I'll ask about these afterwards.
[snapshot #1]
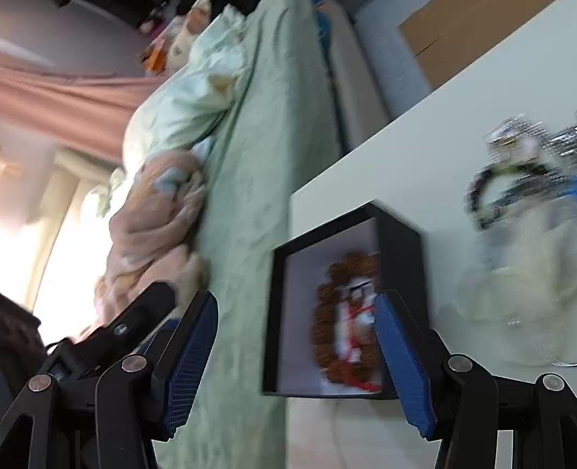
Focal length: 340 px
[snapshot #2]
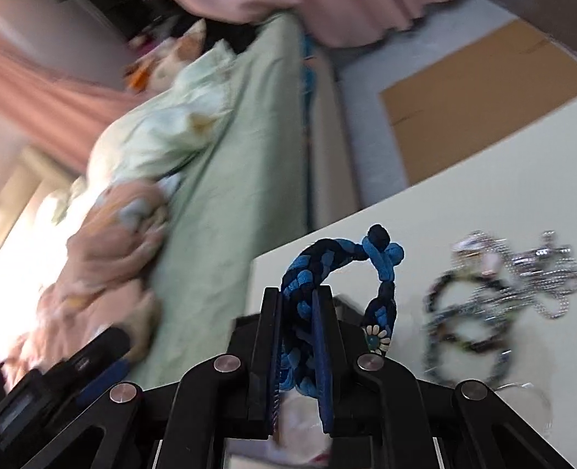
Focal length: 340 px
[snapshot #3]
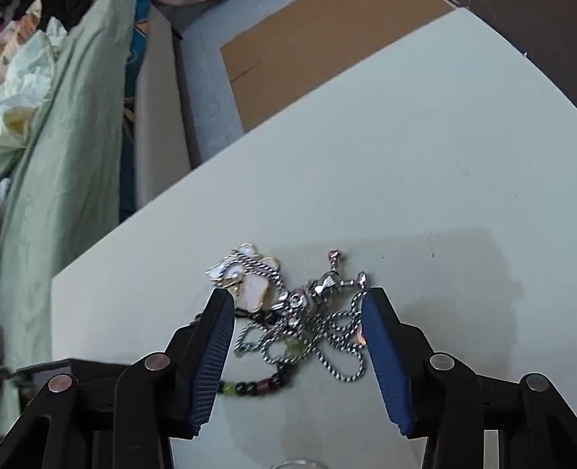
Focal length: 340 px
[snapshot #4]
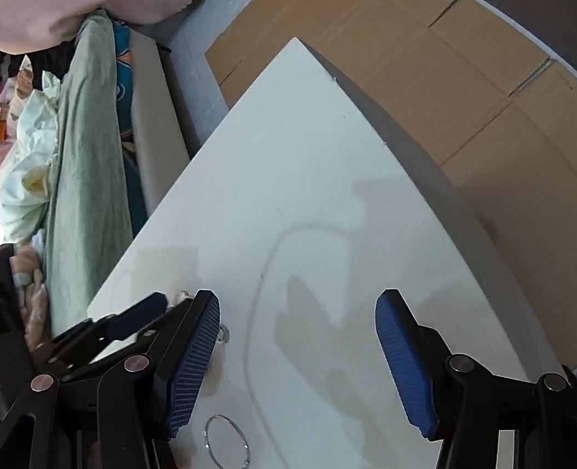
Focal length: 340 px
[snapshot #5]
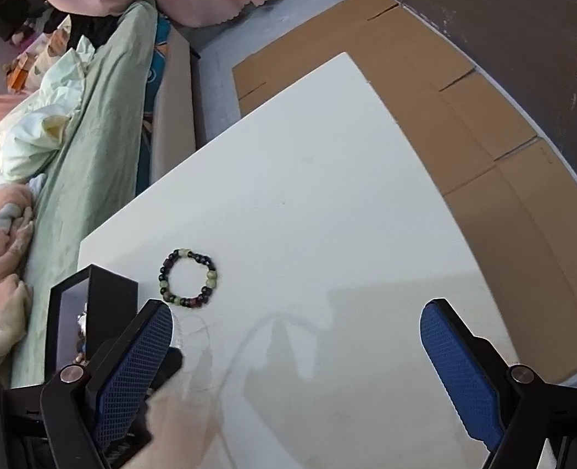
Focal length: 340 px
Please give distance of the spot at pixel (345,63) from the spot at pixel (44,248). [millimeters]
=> 613 mm.
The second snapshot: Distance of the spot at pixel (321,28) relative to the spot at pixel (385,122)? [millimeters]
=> 608 mm.
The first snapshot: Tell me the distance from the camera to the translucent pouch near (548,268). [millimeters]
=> 126 mm.
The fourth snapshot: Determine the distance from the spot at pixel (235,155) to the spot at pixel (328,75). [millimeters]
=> 85 mm.
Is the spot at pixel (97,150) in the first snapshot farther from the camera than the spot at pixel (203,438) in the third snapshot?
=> Yes.
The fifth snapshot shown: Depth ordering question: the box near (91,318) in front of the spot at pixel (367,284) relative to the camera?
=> No.
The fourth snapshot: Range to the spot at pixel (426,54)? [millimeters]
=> 571 mm.
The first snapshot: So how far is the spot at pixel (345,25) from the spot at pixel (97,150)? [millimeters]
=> 1798 mm.
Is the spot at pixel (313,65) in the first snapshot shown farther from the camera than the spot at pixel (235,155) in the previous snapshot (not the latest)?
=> Yes.
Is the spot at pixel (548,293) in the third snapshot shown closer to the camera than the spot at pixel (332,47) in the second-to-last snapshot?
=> Yes.
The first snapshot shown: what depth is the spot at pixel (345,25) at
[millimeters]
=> 1057 mm.
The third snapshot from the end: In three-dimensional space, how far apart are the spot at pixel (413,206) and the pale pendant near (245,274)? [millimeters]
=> 90 mm.
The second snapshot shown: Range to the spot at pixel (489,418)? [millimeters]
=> 54 mm.
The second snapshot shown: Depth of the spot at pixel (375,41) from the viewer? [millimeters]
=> 1447 mm.
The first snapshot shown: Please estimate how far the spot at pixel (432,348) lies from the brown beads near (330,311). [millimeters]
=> 172 mm.
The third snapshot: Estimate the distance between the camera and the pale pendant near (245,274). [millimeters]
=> 176 mm.
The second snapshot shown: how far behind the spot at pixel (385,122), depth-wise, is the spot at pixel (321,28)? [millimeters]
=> 222 mm.
